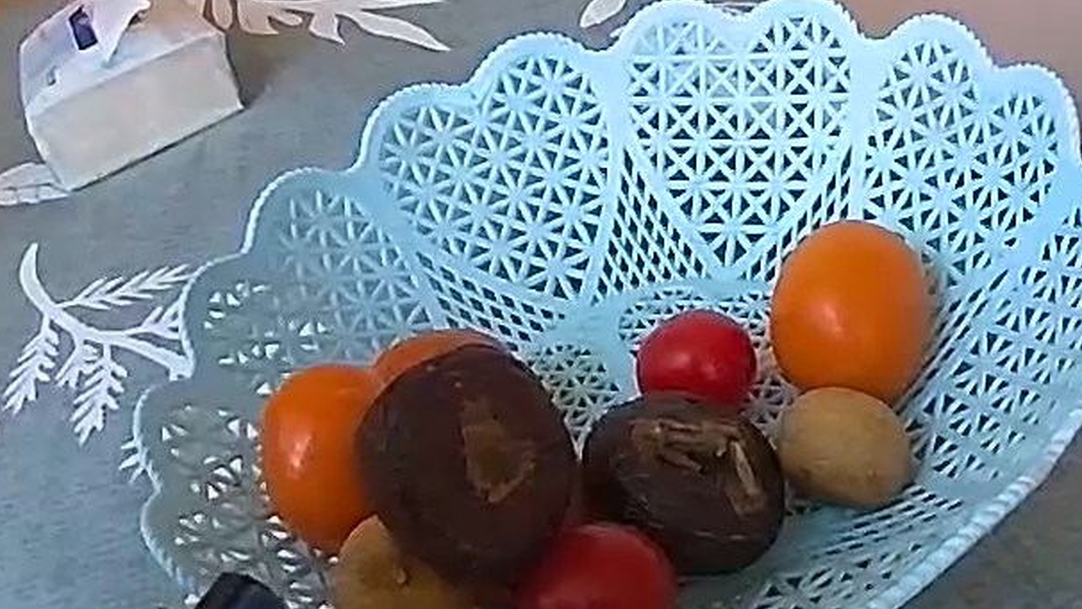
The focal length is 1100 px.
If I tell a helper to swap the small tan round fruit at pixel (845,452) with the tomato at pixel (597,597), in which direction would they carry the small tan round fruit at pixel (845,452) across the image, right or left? left
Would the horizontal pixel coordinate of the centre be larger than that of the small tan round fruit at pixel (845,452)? no
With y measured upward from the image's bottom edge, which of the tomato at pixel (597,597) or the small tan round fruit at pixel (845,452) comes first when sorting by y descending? the small tan round fruit
